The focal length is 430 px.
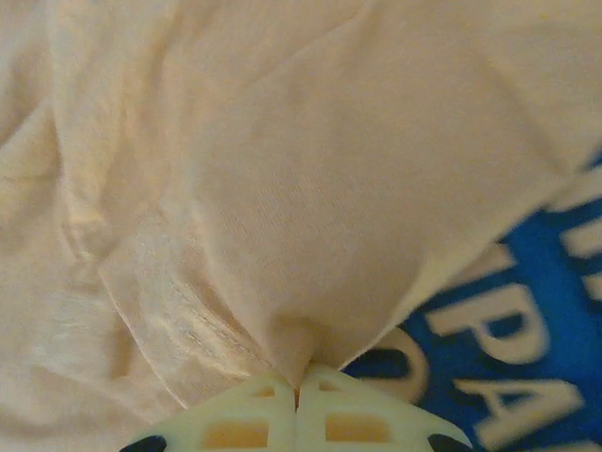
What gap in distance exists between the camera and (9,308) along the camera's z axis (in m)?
0.140

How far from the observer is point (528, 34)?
0.298 feet

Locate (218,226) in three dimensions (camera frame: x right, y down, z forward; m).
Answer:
(-0.020, 0.000, 0.103)

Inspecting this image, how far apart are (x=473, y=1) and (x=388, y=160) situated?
3.9cm

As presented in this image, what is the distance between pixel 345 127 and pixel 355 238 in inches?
1.03

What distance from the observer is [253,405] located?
0.073 metres

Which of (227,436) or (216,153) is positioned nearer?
(227,436)

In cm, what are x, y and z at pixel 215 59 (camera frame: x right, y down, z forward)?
(-2.3, -4.5, 11.5)

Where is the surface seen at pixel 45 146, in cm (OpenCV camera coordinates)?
(-8.2, -2.5, 13.3)

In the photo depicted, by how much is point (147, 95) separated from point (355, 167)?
0.220ft

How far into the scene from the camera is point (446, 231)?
0.095 m

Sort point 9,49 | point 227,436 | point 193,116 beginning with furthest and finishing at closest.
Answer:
1. point 9,49
2. point 193,116
3. point 227,436

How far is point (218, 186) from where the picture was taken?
10.4 cm

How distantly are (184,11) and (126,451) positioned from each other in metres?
0.108

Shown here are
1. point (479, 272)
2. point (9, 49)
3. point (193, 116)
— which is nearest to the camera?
point (479, 272)

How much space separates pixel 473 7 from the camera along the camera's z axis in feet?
0.310

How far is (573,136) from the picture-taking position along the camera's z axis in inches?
3.46

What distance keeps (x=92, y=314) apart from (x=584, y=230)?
131mm

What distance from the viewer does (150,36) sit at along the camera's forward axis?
11.9 cm

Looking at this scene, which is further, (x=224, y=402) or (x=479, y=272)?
(x=479, y=272)

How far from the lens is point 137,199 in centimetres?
12.4

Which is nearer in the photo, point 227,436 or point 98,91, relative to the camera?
point 227,436
